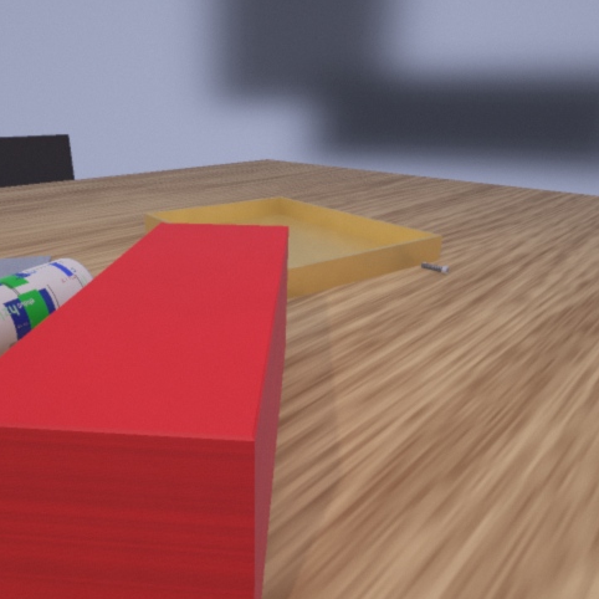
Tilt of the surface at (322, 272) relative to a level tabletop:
90 degrees
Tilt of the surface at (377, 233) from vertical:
0 degrees
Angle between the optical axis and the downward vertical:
69 degrees
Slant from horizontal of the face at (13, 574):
90 degrees
